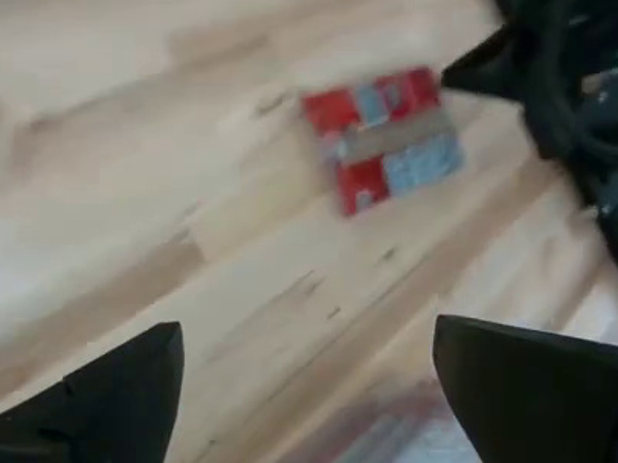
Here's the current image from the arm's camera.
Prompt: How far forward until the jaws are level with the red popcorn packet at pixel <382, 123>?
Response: 15.0 inches

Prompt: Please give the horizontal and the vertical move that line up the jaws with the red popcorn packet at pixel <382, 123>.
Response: right: 4.0 inches, then up: 0.6 inches

